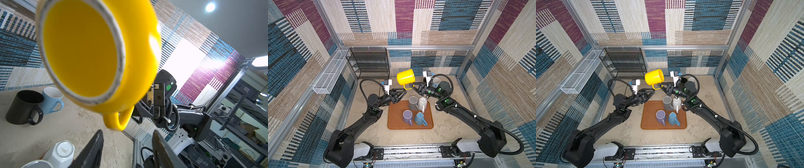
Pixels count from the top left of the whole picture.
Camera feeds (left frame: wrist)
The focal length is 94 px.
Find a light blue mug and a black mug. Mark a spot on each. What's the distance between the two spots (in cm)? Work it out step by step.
Light blue mug: at (52, 100), depth: about 43.0 cm
Black mug: at (23, 107), depth: about 34.0 cm
Gap in the image plane: about 3.4 cm
Depth gap = 43.0 - 34.0 = 9.0 cm
Straight-line distance = sqrt(gap in the image plane^2 + depth gap^2) = sqrt(3.4^2 + 9.0^2) = 9.6 cm
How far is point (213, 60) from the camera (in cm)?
66.3
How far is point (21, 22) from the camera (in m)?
0.37
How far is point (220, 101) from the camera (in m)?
0.66
